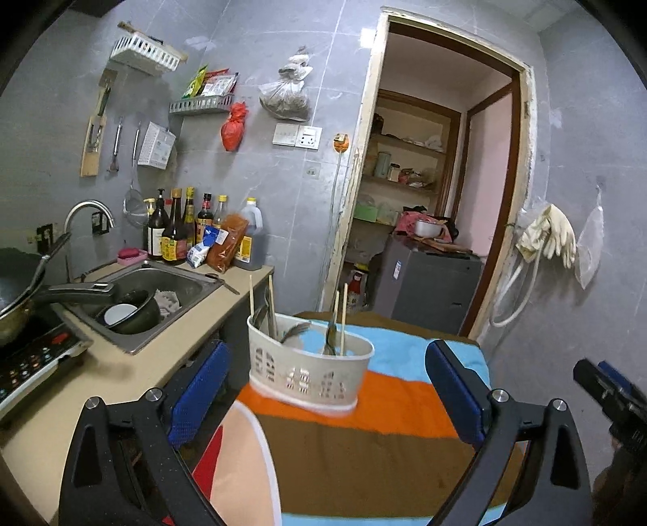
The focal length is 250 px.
- Please tell me the depth of the surface at (438, 149) as seen from the camera. Give it in cm.
- ~182.8cm.
- Say how far the surface at (525, 233) is from the surface at (438, 149). Give it in cm.
- ~149.1cm.
- how far away is the surface at (303, 322) from the camera in this shot
Give it in cm.
- ~38.3cm.
- How much is the distance from the surface at (365, 306) to the surface at (233, 435)? Give it in cm.
- ~170.8cm.
- What's the spatial distance between the surface at (303, 322) and the surface at (169, 323)? Give it in cm.
- ~32.2cm.
- So how far away from us is the surface at (169, 323) in this picture? Give it in cm.
- ~46.4cm.
